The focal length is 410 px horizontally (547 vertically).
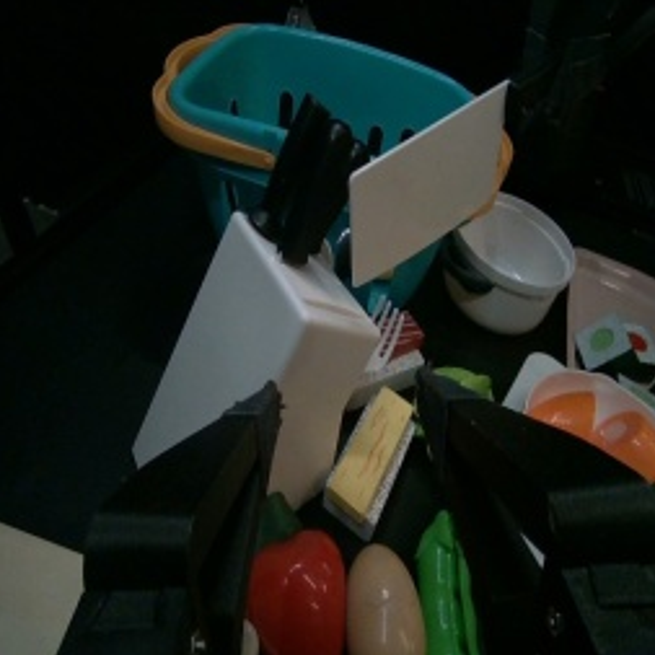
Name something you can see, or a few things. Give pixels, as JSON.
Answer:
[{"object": "white wedge-shaped holder", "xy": [255, 345]}, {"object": "cleaver", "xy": [423, 182]}]

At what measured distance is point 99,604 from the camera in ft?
0.229

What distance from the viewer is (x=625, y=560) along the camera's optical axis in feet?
0.225

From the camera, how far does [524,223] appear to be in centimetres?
43.7

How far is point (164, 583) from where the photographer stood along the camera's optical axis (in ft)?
0.229

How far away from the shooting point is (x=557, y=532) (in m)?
0.068

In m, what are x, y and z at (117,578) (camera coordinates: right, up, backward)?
(-0.036, -0.033, -0.070)

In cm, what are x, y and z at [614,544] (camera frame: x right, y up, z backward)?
(4.9, -2.8, -6.9)

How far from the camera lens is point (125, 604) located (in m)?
0.070

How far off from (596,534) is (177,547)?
72 millimetres

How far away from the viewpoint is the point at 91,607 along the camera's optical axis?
7.0cm

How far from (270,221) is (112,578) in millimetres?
154

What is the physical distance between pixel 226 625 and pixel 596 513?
83mm

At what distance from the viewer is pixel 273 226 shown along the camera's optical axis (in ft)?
0.674

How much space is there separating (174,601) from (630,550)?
0.258ft
